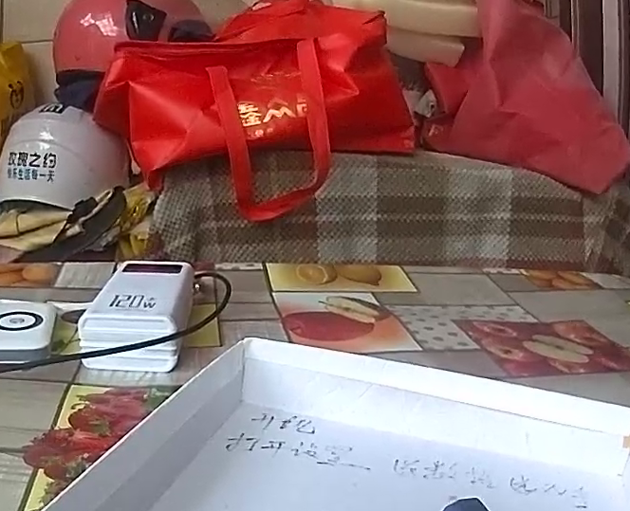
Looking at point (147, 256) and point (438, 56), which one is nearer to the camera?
point (147, 256)

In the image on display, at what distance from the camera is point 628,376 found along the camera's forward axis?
43.1cm

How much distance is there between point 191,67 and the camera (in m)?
0.722

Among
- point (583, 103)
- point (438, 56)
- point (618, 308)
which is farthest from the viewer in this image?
point (438, 56)

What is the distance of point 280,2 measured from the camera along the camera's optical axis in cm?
79.4

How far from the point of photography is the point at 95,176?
80.3 cm

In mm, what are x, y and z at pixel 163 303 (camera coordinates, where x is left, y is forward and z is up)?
(106, 399, -33)

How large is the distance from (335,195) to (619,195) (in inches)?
17.12

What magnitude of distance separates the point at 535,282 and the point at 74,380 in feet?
1.736

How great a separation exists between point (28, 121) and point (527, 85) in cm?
72.4

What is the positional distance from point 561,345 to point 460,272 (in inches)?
8.18

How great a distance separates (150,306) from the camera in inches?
15.43

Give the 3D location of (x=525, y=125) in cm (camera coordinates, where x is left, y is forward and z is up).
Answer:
(-30.1, 77.7, 18.8)

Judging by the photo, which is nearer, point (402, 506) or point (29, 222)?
point (402, 506)

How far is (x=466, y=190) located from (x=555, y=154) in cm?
14.7

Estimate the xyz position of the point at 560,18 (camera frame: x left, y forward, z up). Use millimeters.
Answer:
(-501, 1021, 475)

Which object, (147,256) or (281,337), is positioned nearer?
(281,337)

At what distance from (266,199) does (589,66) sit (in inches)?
26.37

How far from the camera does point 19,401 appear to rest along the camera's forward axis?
312 mm

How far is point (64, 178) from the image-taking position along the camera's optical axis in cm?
77.3

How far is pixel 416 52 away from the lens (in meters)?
0.890

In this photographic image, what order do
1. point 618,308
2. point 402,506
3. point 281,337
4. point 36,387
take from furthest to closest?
point 618,308, point 281,337, point 36,387, point 402,506

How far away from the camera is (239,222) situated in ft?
2.476
